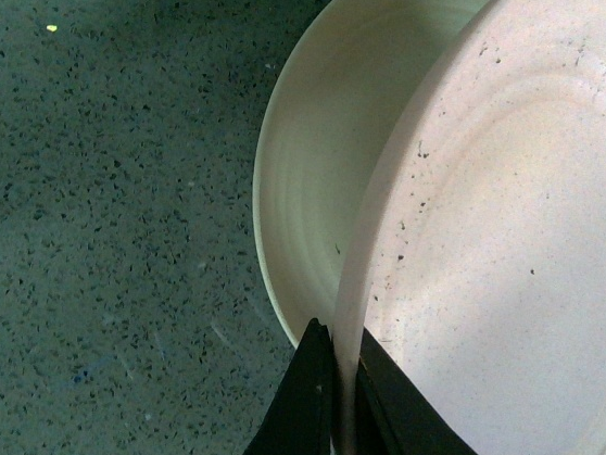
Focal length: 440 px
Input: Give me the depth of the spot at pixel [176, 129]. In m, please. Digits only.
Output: 0.173
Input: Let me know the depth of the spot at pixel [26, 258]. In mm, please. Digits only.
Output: 157
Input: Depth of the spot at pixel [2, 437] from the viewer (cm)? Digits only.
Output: 15.5
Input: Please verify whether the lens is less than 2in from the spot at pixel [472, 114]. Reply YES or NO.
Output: NO
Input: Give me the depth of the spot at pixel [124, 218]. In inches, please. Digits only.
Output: 6.6
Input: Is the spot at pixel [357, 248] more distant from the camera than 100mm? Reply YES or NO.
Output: NO
